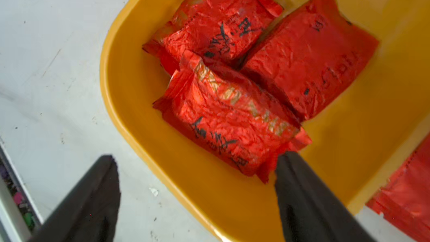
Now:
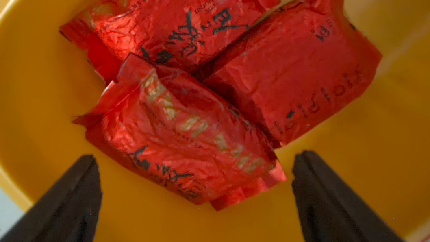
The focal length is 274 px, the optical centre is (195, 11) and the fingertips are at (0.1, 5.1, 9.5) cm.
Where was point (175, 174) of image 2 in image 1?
[225, 140]
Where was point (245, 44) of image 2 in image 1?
[263, 41]
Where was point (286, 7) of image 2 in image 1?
[290, 13]
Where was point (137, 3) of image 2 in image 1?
[187, 22]
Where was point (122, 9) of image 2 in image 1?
[179, 27]
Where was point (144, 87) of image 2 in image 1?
[196, 72]
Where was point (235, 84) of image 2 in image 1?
[260, 71]
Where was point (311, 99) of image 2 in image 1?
[321, 77]
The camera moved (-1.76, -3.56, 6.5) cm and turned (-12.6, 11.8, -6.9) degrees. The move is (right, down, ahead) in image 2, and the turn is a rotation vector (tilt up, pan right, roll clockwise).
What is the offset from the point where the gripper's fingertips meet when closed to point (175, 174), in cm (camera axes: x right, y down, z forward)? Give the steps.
Match in image 1: (225, 140)
Lens distortion: small
Without the rotation = (225, 140) rotated by (12.6, -11.8, 6.9) degrees = (157, 72)
Shift in y = 72 - 174 = -102 px
Pixels from centre = 72 - 11 = 61 px
Depth = (focal length * move down - pixels from centre * move ahead) / shift = (274 * (-3.56) - 61 * 6.5) / (-102) = (-975.44 - 396.5) / (-102) = -1371.94 / (-102) = 13.5 cm
Right of the camera ~ -1.0 cm
Down from the camera ~ 7.5 cm
From the fingertips = (right, down, depth) - fingertips = (-1.0, 7.5, 13.5) - (0.1, 5.1, 9.5) = (-1.1, 2.4, 4.0) cm
Would closing now pinch that exact spot? no
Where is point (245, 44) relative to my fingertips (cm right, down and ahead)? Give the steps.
Match in image 1: (263, 41)
Lens distortion: small
Without the rotation = (263, 41) rotated by (12.6, -11.8, 6.9) degrees = (205, -15)
Shift in y = -15 - 44 = -59 px
Pixels from centre = -15 - 11 = -26 px
Depth = (focal length * move down - pixels from centre * move ahead) / shift = (274 * (-3.56) - (-26) * 6.5) / (-59) = (-975.44 - (-169)) / (-59) = -806.44 / (-59) = 13.7 cm
Right of the camera ~ 2.5 cm
Down from the camera ~ 1.5 cm
From the fingertips = (right, down, depth) - fingertips = (2.5, 1.5, 13.7) - (0.1, 5.1, 9.5) = (2.4, -3.6, 4.2) cm
Would closing now pinch that exact spot? no
